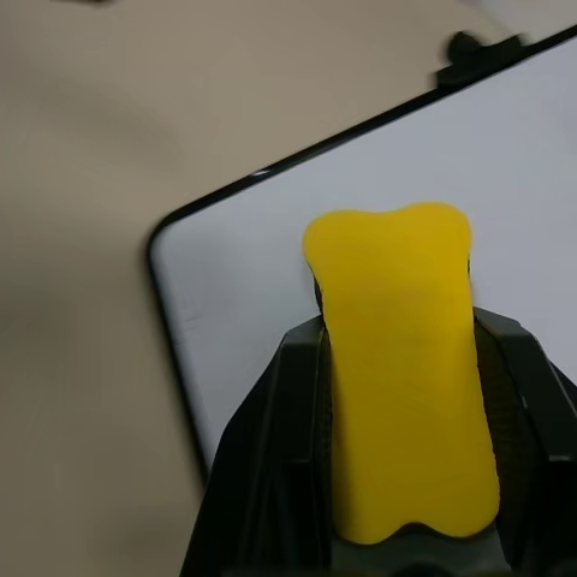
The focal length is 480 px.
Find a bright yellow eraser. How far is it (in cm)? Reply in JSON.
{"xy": [414, 462], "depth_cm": 8.0}
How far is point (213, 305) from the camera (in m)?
0.122
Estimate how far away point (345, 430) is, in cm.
8.3
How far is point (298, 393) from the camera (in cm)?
7.1
